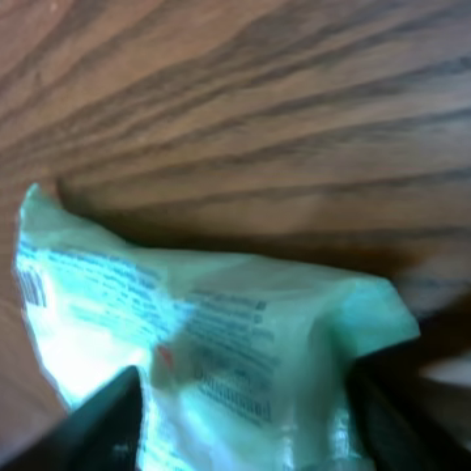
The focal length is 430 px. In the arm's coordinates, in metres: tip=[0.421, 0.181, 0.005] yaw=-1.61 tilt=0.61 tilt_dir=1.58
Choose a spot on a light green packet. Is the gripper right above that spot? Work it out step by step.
Light green packet: at (241, 329)
Going straight down, the gripper lands at: (246, 389)
Gap right in the picture ≈ 0.000 m
Gap up in the picture ≈ 0.019 m
Picture right, in the arm's axes = (cos(yaw), sin(yaw)) = (cos(-1.61), sin(-1.61)) = (-0.039, -0.999)
Picture up, in the arm's axes = (-sin(yaw), cos(yaw)) = (0.999, -0.039)
Move = gap right · picture right + gap up · picture up = 0.000 · (-0.039, -0.999) + 0.019 · (0.999, -0.039) = (0.019, -0.001) m
Goal = tip + move = (0.421, 0.181) + (0.019, -0.001) = (0.440, 0.180) m
Distance to move = √(0.019² + (-0.001)²) = 0.019 m
Lined up (within 0.02 m)? 0.019 < 0.02, so yes
